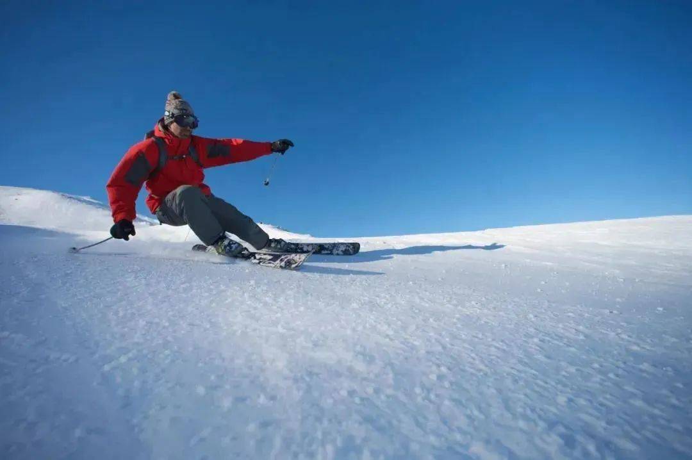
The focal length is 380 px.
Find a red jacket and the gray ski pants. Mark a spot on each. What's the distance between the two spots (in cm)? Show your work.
Red jacket: pixel (172, 168), depth ≈ 291.3 cm
Gray ski pants: pixel (209, 217), depth ≈ 275.8 cm
Gap in the image plane ≈ 50.0 cm
Depth gap = 291.3 - 275.8 = 15.5 cm
Total distance = √(gap in the image plane² + depth gap²) = √(50.0² + 15.5²) = 52.3 cm
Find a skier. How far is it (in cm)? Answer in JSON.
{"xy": [184, 181], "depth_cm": 300.9}
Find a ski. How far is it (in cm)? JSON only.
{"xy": [267, 258], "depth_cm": 249.5}
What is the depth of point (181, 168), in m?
2.96
